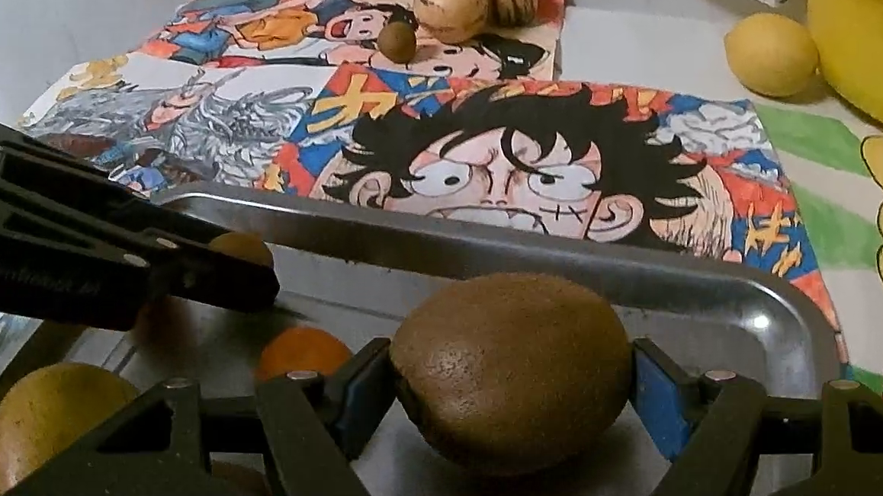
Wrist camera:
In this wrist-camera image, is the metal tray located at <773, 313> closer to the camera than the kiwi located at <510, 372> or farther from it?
farther
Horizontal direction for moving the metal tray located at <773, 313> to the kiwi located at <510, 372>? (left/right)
left
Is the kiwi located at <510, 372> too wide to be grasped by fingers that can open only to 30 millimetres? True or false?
true
